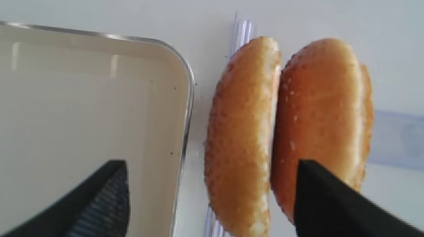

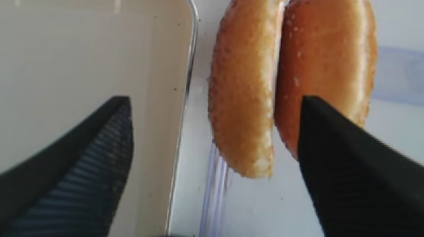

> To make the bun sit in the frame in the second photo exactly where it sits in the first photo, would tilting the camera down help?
No.
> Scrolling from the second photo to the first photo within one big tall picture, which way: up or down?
Up.
